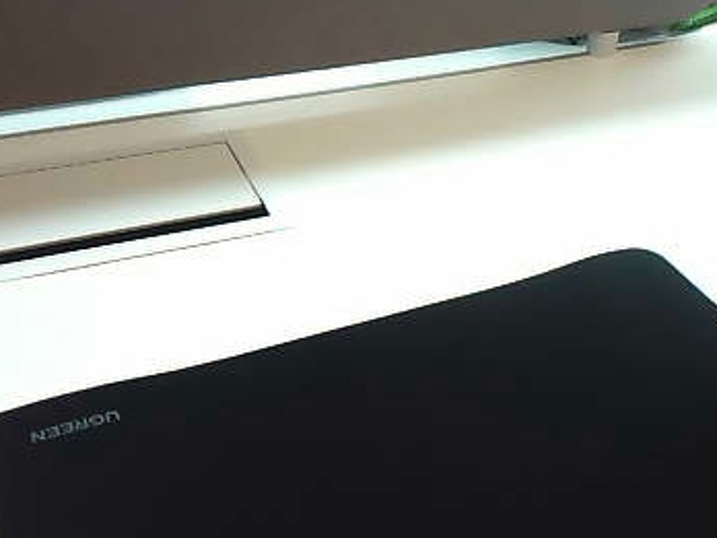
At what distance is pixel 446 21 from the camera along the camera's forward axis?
0.676m

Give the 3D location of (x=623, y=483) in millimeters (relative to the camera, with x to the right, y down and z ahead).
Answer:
(113, 91, 385)

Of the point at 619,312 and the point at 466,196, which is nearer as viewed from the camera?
the point at 619,312

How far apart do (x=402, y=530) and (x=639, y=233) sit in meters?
0.265

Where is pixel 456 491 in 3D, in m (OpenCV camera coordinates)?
(0.040, 0.093, 0.382)

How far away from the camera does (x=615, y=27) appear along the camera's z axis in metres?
0.731

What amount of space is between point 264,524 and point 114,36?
351 millimetres

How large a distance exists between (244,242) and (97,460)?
17.1cm

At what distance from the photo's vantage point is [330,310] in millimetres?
486

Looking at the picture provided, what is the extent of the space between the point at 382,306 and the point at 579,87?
0.303 meters

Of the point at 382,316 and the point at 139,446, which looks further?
the point at 382,316

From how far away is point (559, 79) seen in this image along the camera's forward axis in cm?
71.2

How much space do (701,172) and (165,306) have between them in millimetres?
351

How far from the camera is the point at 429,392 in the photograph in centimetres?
43.0

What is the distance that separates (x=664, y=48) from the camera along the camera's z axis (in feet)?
2.495

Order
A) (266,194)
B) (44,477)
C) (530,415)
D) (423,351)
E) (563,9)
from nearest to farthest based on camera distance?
(44,477) → (530,415) → (423,351) → (266,194) → (563,9)

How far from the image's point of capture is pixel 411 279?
1.665ft

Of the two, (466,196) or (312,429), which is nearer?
(312,429)

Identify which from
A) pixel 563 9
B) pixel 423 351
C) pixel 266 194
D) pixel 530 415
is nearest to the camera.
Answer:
pixel 530 415

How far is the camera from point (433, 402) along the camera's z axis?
0.425 metres

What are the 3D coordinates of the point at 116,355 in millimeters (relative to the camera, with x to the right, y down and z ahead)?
(-114, 42, 457)

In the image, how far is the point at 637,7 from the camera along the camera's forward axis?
0.727m

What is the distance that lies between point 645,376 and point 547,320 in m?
0.061
